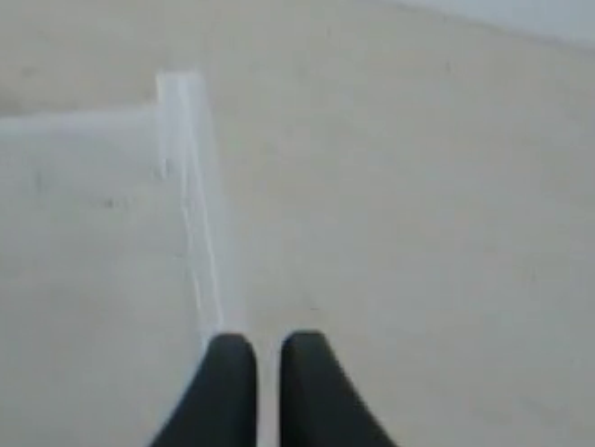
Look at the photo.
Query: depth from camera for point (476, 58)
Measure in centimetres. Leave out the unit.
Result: 49.9
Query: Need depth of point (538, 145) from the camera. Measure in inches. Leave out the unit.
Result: 18.5
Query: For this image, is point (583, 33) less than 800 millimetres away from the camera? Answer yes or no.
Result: Yes
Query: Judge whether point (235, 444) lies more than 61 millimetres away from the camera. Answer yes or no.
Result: Yes
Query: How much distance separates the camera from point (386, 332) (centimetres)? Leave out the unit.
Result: 39.6
